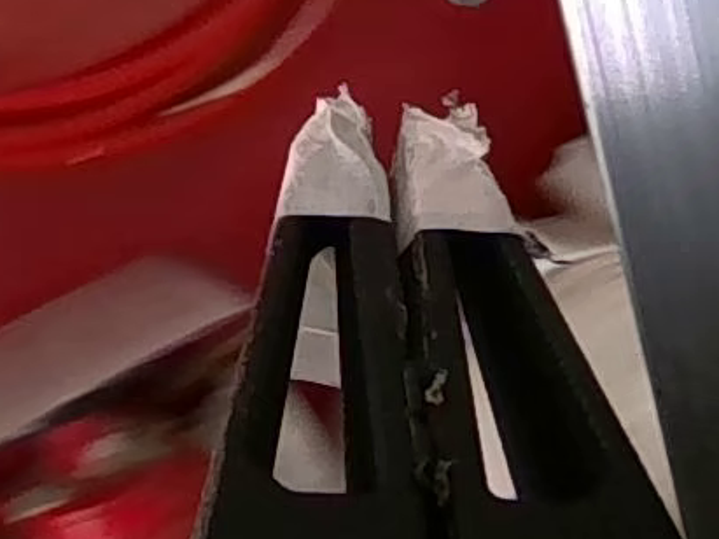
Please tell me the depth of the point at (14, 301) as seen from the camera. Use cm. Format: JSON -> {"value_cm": 63.6}
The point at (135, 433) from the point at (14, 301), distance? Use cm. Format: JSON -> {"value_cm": 10.2}
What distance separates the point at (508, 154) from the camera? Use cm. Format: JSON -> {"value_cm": 73.7}
